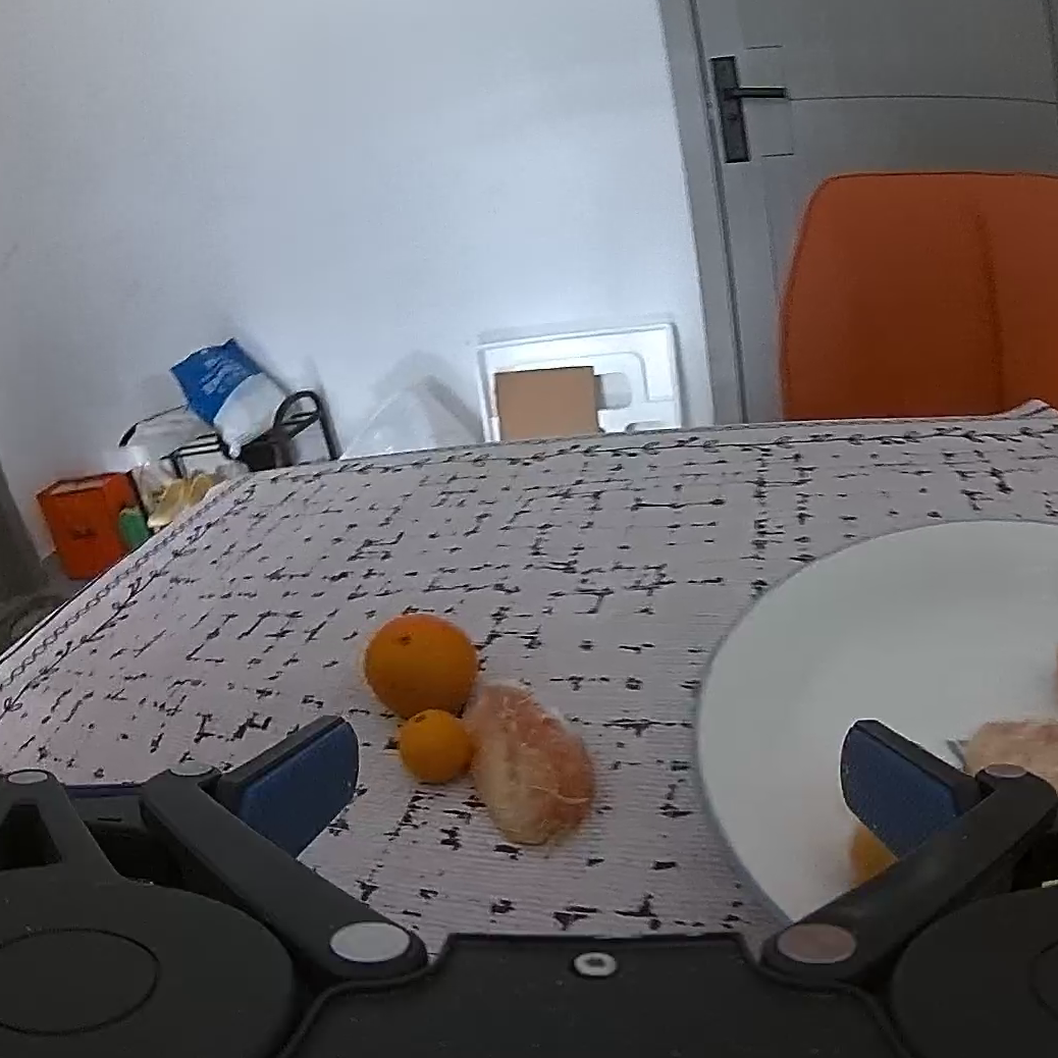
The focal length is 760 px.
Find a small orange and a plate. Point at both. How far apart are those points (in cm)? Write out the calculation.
Small orange: at (434, 744), depth ≈ 24.4 cm
Plate: at (933, 630), depth ≈ 25.3 cm
Gap across the image ≈ 17.8 cm
Depth gap = 25.3 - 24.4 = 0.9 cm
Total distance = √(gap across the image² + depth gap²) = √(17.8² + 0.9²) = 17.8 cm
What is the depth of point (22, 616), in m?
2.05
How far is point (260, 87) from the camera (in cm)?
152.6
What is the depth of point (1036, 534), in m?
0.26
